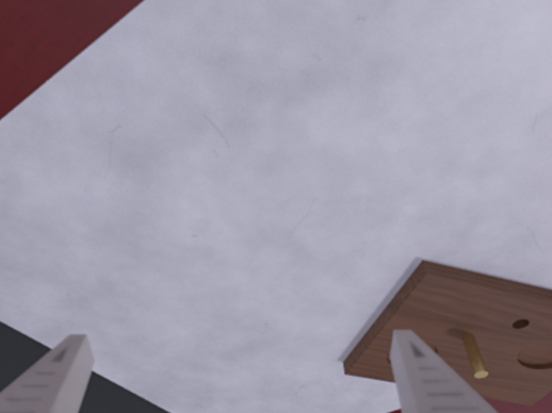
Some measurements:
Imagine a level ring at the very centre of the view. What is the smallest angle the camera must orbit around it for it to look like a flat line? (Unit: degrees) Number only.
48
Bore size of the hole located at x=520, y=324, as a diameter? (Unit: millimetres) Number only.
12
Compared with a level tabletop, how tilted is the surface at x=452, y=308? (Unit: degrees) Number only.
0
